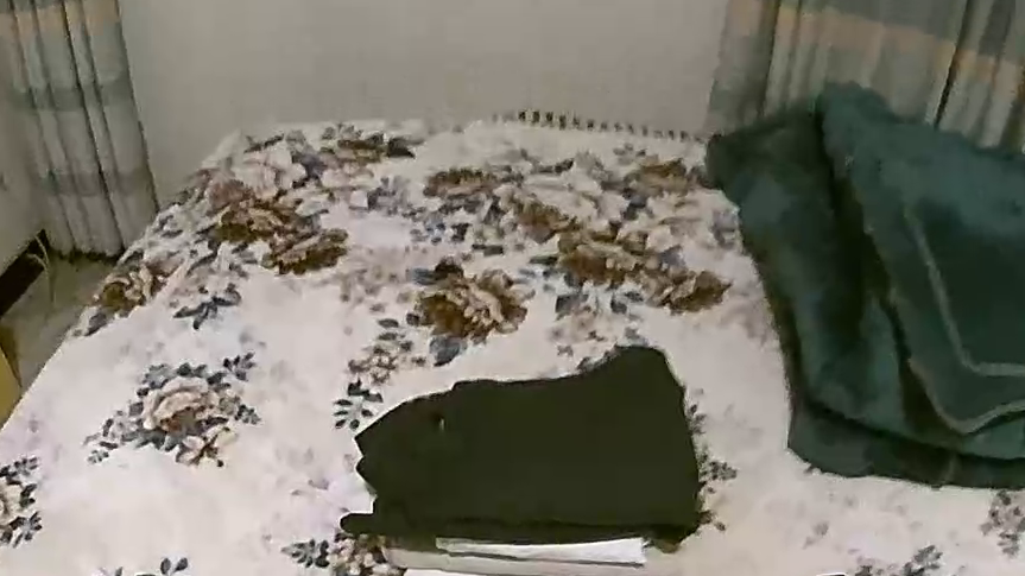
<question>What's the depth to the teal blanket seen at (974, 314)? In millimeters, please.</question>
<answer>752 mm.</answer>
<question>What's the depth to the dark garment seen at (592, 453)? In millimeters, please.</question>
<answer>669 mm.</answer>
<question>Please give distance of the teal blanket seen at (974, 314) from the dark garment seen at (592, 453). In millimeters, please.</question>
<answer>536 mm.</answer>
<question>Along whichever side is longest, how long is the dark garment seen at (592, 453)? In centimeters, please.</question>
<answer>32.3 cm.</answer>
